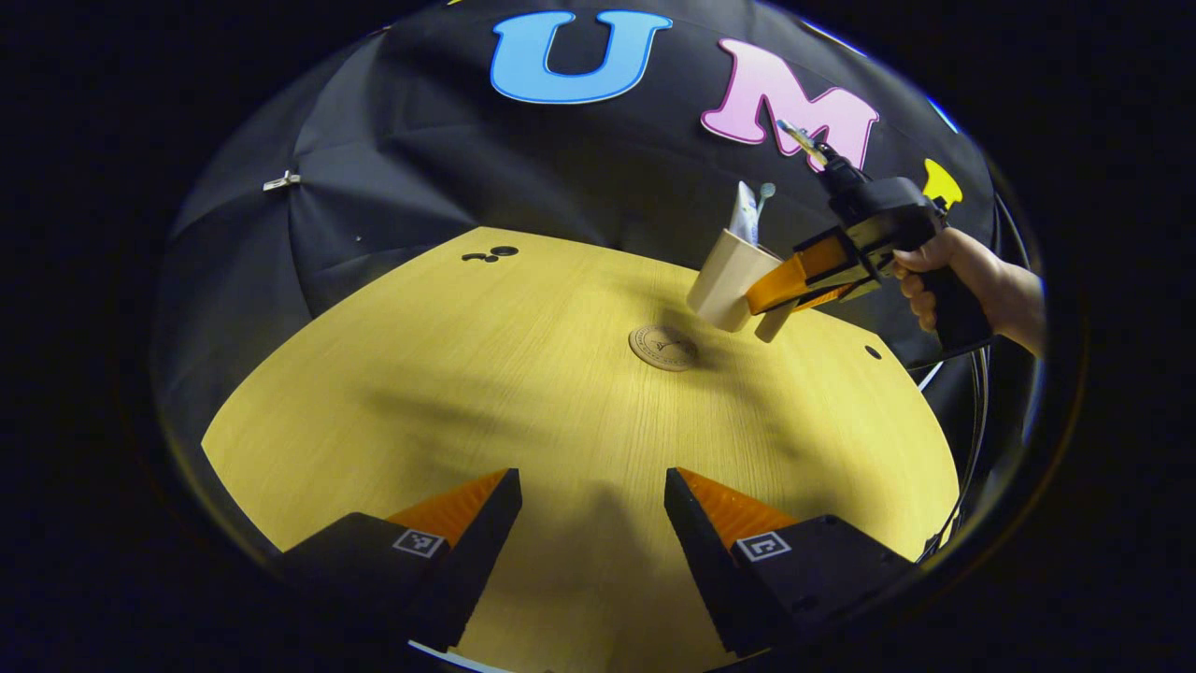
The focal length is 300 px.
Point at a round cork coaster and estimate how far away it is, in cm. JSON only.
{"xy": [663, 348], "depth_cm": 36.0}
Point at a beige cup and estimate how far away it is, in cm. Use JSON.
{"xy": [720, 280], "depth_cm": 26.0}
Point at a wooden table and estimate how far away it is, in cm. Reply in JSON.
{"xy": [467, 374], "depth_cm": 27.1}
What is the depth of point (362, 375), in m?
0.234
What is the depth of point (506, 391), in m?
0.266
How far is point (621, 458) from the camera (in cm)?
22.6
